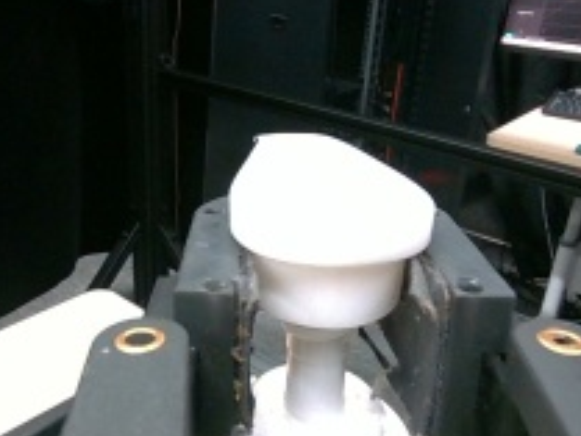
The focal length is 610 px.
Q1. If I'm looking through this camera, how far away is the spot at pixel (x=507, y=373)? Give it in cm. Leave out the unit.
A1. 7.3

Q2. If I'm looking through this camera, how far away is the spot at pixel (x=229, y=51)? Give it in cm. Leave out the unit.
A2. 167.9

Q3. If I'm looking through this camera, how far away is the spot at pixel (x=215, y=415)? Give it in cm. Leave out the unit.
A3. 7.9

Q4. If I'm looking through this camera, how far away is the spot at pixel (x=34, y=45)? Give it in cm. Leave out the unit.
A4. 142.7

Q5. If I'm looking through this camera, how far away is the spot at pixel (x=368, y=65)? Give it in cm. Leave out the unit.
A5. 214.2

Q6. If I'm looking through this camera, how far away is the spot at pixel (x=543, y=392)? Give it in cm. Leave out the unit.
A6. 6.3

